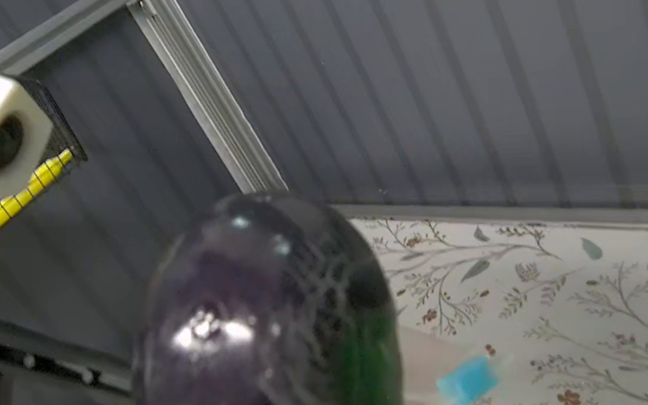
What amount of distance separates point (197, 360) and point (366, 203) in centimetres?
70.7

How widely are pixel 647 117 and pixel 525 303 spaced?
0.576ft

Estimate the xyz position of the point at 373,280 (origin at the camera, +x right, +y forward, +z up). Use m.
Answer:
(0.006, 0.077, -0.010)

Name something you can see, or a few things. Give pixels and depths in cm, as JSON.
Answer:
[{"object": "eggplant", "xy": [263, 366], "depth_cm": 6.7}]

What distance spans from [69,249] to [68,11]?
27.0 cm

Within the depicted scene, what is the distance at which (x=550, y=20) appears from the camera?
458mm

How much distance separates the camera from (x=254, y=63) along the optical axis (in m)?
0.714

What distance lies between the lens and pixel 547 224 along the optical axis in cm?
54.1

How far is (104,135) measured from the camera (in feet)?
2.267

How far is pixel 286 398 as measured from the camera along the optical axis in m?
0.068

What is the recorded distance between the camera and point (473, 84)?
21.31 inches

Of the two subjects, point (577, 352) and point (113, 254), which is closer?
point (577, 352)

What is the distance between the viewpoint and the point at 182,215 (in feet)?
2.536

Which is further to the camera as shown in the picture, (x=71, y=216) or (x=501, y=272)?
(x=71, y=216)

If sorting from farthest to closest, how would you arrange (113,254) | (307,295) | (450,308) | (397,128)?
(113,254), (397,128), (450,308), (307,295)

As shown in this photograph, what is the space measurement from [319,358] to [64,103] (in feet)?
2.231

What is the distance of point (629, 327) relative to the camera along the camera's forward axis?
42.1cm

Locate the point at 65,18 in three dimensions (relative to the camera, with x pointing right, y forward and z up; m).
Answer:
(-0.312, 0.629, 0.208)
